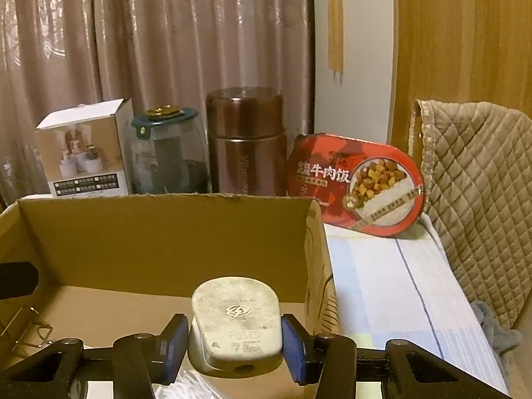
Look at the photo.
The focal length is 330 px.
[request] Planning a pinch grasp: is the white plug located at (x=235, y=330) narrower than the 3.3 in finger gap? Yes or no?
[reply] Yes
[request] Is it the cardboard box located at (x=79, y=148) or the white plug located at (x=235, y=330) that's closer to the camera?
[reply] white plug
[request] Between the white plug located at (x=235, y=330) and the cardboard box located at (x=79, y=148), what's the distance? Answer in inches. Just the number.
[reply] 16.4
